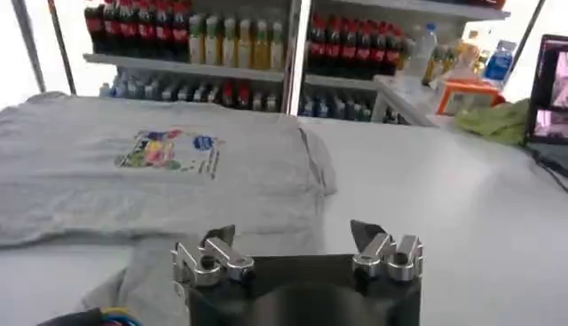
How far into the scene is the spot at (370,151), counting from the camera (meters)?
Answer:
0.566 meters
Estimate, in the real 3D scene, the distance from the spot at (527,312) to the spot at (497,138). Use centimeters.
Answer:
53.3 centimeters
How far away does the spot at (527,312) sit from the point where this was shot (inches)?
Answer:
11.2 inches
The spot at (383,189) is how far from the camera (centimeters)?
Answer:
45.1 centimeters
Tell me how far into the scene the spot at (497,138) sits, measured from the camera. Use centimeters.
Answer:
69.4 centimeters
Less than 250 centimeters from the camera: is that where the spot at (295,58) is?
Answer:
Yes
